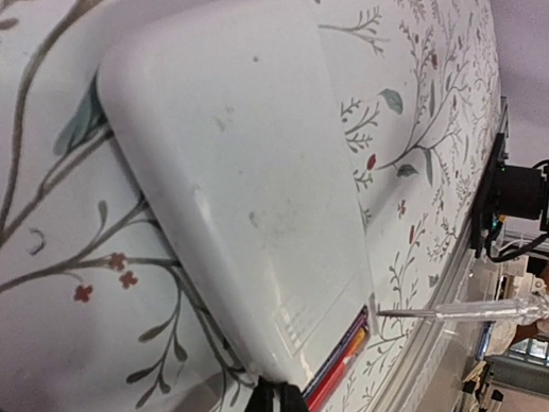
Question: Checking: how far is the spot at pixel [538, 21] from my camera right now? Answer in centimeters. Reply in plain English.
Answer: The estimated depth of the spot at pixel [538, 21] from the camera is 37.9 centimeters.

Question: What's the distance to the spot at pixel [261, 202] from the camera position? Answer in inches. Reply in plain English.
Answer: From where the picture was taken, the spot at pixel [261, 202] is about 2.8 inches away.

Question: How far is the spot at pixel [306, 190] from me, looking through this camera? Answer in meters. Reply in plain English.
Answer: In camera coordinates, the spot at pixel [306, 190] has a depth of 0.083 meters.

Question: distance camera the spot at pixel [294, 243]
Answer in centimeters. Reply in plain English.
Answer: The distance from the camera to the spot at pixel [294, 243] is 8.3 centimeters.

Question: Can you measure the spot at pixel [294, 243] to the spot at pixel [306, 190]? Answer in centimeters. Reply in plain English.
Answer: A string stretched from the spot at pixel [294, 243] to the spot at pixel [306, 190] would measure 1.2 centimeters.

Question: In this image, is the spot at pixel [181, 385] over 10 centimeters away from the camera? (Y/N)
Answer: N

